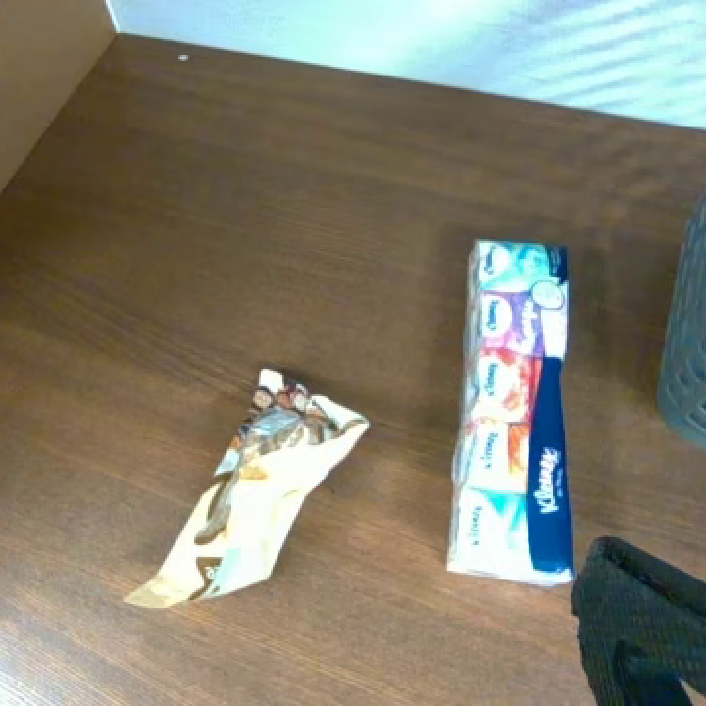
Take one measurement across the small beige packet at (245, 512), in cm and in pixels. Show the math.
True span ~ 17.5 cm
Edge pixels: (194, 598), (316, 396)
Apparent span = sqrt((316 - 194)**2 + (598 - 396)**2) = 236 px
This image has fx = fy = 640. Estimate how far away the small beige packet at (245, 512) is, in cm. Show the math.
Distance = focal length * true span / apparent span = 640 * 17.5 / 236 = 47.5 cm
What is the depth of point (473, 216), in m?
0.615
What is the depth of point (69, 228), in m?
0.681
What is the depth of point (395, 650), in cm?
45.4
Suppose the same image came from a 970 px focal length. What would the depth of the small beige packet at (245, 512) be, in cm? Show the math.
Distance = focal length * true span / apparent span = 970 * 17.5 / 236 = 71.9 cm
